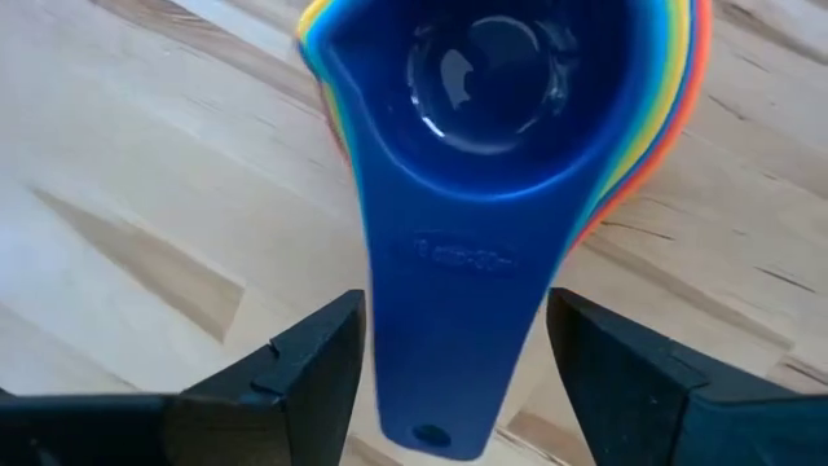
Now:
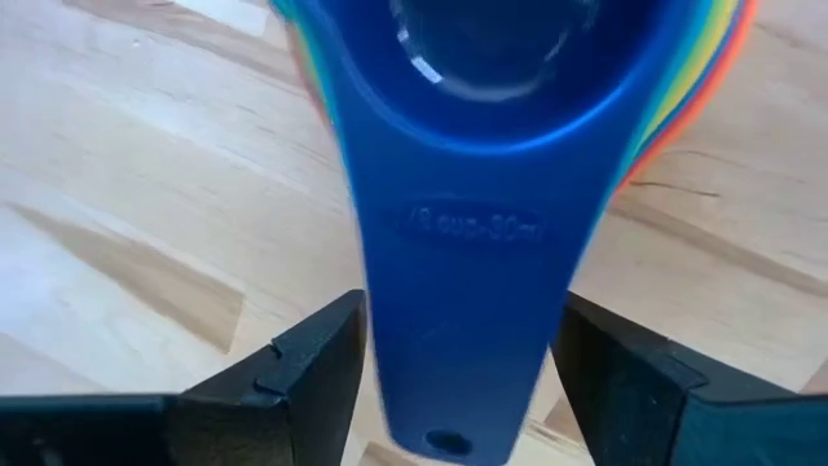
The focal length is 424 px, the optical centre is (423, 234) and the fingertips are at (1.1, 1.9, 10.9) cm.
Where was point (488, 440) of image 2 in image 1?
[465, 433]
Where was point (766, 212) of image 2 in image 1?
[710, 257]
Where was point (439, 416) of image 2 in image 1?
[425, 410]
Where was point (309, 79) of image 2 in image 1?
[333, 121]
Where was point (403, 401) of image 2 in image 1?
[394, 397]
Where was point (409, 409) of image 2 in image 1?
[400, 404]
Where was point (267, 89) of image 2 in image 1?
[286, 108]
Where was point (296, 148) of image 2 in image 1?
[309, 163]
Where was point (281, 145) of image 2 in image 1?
[295, 159]
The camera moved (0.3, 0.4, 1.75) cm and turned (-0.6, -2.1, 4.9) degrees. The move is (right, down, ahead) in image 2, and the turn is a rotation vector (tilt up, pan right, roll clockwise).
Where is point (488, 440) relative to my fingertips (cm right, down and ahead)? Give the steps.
Match in image 1: (465, 433)
Lens distortion: small
Corrected for the turn = (465, 433) rotated by (0.6, 2.1, -4.9) degrees = (497, 424)
Disparity in y = 424 - 440 = -16 px
Pixels from centre = 424 - 234 = 190 px
Depth = (focal length × move down - pixels from centre × move ahead) / disparity = (424 × 0.4 - 190 × 1.75) / (-16) = (169.6 - 332.5) / (-16) = -162.9 / (-16) = 10.2 cm
Right of the camera = (x - centre x) × depth / focal length = (488 - 423) × 10.2 / 424 = 1.6 cm
Down from the camera = (y - centre y) × depth / focal length = (440 - 234) × 10.2 / 424 = 5.0 cm
From the fingertips = (right, down, depth) - fingertips = (1.6, 5.0, 10.2) - (1.1, 1.9, 10.9) = (0.5, 3.1, -0.7) cm
Would closing now pinch that exact spot? no
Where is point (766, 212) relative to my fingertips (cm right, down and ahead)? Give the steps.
Match in image 1: (710, 257)
Lens distortion: small
Corrected for the turn = (710, 257) rotated by (0.6, 2.1, -4.9) degrees = (734, 227)
Disparity in x = 734 - 766 = -32 px
Pixels from centre = 734 - 423 = 311 px
Depth = (focal length × move right - pixels from centre × move ahead) / disparity = (424 × 0.3 - 311 × 1.75) / (-32) = (127.2 - 544.25) / (-32) = -417.05 / (-32) = 13.0 cm
Right of the camera ≈ 10.7 cm
Down from the camera ≈ -0.7 cm
From the fingertips = (right, down, depth) - fingertips = (10.7, -0.7, 13.0) - (1.1, 1.9, 10.9) = (9.6, -2.6, 2.1) cm
Would closing now pinch that exact spot? no
